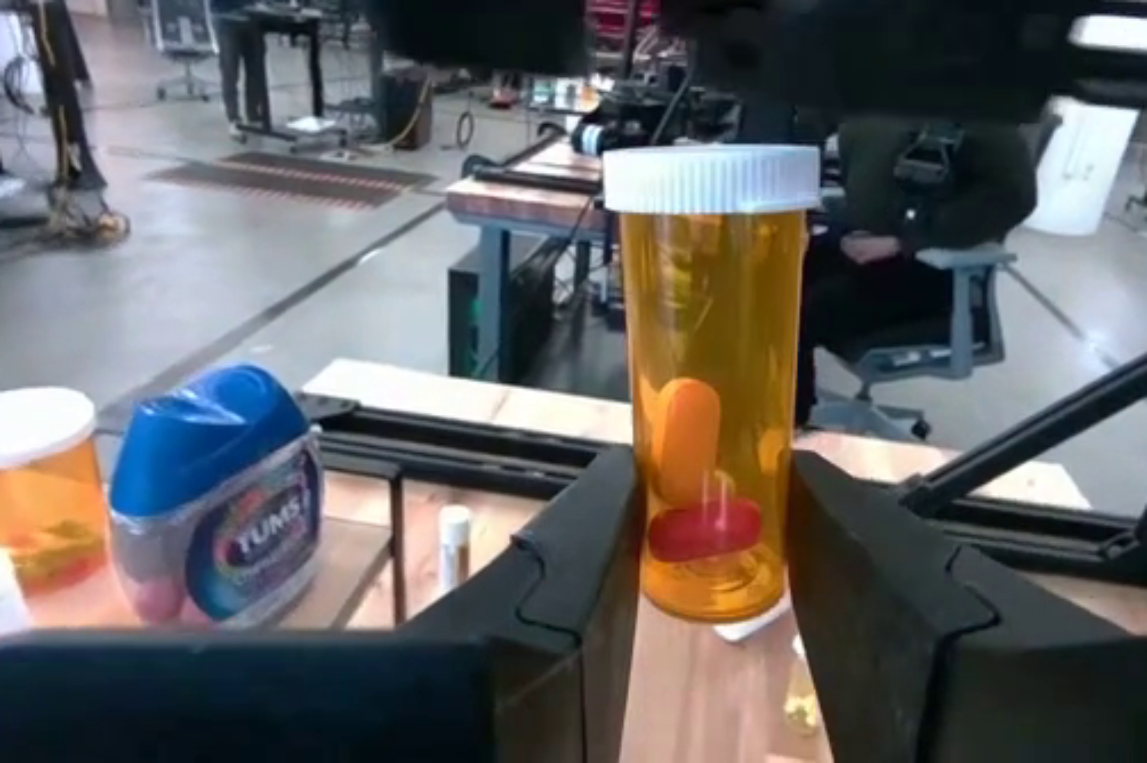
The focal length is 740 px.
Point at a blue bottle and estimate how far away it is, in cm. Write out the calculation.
Position in the image: (213, 501)
Opposite edges: (110, 495), (321, 495)
Apparent span = 321 − 110 = 211 px
True span ≈ 6.9 cm
Depth = focal length × true span ÷ apparent span = 740 × 6.9 ÷ 211 = 24.2 cm
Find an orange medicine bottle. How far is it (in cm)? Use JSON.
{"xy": [709, 375], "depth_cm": 9.4}
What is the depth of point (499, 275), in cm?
166.5
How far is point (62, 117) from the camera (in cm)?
377.5
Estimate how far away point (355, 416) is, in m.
0.677
